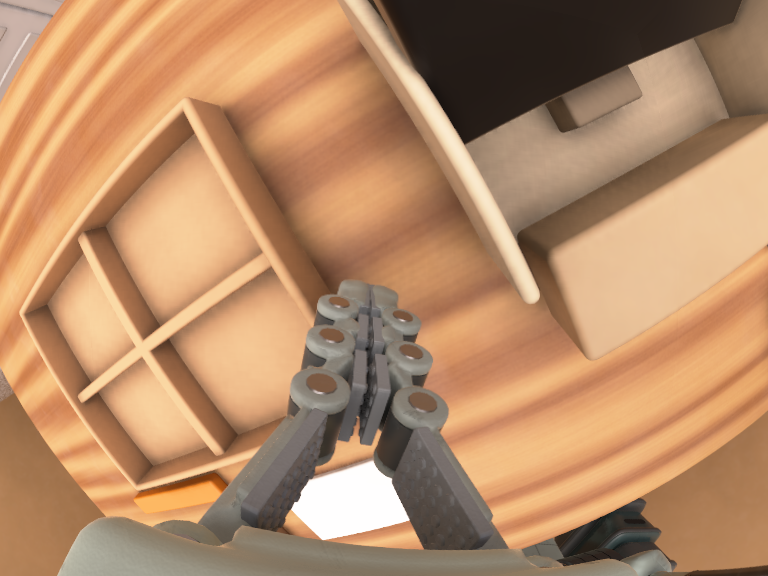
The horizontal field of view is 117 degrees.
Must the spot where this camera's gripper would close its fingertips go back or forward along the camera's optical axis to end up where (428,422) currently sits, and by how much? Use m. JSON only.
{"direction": "back", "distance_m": 0.063}

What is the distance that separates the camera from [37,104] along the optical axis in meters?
0.186

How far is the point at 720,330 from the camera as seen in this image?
17.4 cm

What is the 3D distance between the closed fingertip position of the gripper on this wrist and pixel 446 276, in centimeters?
6.0

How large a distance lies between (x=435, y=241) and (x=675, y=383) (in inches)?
7.32

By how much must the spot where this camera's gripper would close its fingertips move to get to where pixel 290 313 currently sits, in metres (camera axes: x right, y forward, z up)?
(-0.042, 0.049, 0.001)

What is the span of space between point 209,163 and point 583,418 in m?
0.266

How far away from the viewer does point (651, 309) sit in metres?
0.118

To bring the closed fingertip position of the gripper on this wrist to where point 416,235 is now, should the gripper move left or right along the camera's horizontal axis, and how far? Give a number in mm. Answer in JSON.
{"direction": "right", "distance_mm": 24}

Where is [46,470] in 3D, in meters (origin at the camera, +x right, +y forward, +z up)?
(-1.755, 1.219, -0.949)

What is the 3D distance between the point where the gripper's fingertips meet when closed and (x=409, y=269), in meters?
0.052

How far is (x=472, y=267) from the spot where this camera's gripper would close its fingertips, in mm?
69

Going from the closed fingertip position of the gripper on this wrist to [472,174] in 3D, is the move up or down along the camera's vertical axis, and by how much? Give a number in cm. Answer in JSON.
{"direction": "up", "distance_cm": 4.6}

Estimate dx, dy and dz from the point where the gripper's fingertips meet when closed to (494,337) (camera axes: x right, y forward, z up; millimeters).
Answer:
(67, 46, -12)

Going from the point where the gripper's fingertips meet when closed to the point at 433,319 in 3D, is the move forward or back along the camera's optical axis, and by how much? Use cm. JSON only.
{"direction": "forward", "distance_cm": 4.7}

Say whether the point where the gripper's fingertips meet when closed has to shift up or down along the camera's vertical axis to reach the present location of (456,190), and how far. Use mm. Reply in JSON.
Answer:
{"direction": "up", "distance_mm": 55}

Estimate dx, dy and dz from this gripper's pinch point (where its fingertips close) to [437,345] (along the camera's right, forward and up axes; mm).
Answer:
(37, 51, -17)

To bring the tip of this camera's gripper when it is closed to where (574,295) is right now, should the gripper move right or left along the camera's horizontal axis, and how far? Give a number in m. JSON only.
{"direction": "right", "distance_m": 0.075}

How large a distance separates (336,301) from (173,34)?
195mm

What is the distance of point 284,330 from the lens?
202 mm
